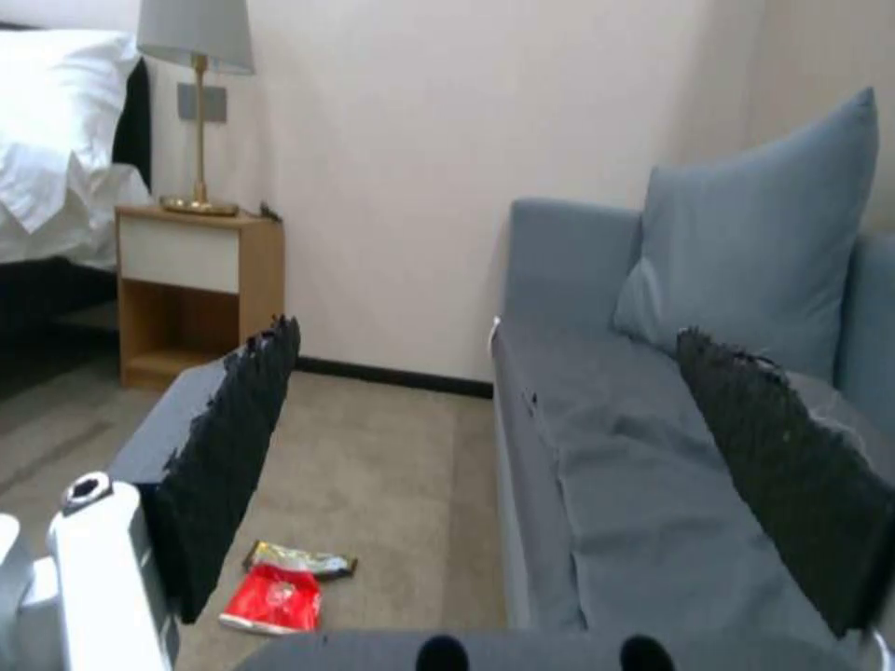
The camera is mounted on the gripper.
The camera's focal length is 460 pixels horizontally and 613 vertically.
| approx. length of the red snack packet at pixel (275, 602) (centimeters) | 15 |
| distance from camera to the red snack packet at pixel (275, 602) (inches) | 31 |
